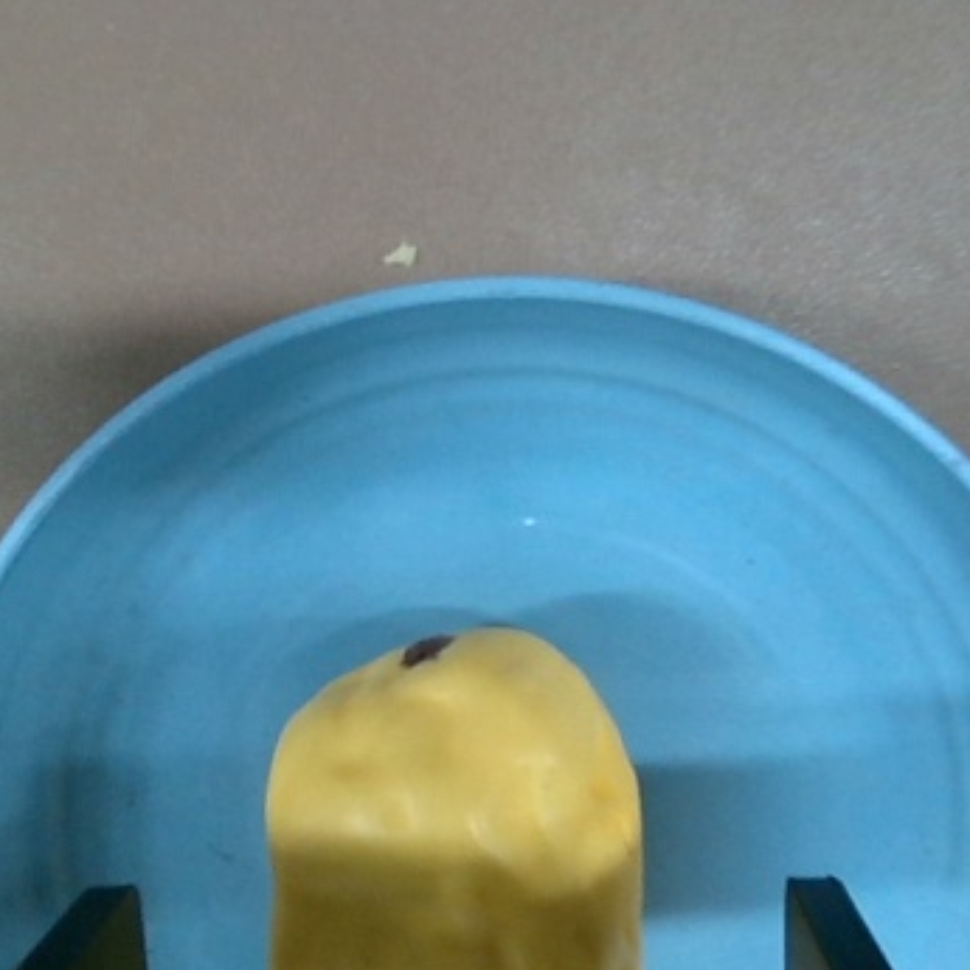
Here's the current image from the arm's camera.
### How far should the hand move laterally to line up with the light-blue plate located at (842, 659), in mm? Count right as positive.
61

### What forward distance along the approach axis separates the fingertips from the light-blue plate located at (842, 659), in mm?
19

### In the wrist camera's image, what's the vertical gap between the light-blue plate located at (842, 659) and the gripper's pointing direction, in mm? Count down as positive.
-33

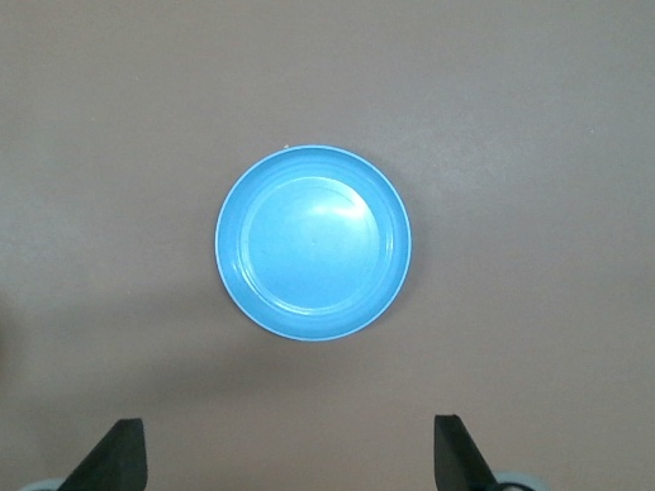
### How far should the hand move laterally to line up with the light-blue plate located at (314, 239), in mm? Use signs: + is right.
6

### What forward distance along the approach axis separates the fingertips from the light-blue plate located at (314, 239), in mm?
348

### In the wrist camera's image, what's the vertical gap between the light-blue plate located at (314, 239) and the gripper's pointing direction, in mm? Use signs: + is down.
-28

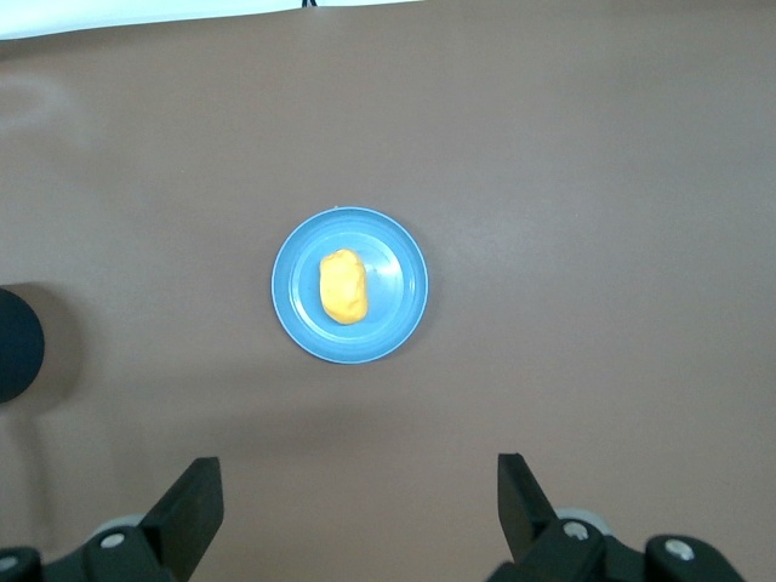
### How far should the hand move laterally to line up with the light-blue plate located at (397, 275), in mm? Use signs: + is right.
23

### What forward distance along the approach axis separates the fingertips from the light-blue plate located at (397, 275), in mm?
447

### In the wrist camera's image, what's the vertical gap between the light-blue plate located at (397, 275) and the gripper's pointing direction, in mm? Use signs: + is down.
-30

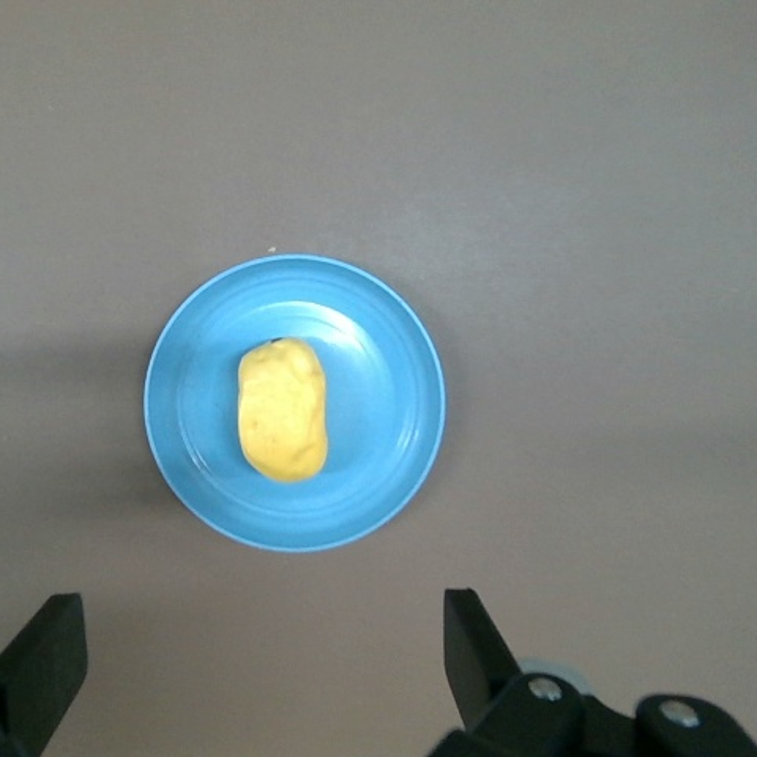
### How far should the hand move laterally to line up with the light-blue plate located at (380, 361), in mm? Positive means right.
63

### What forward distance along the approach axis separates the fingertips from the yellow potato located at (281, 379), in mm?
206

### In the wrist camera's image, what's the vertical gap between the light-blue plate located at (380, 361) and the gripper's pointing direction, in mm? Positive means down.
-44

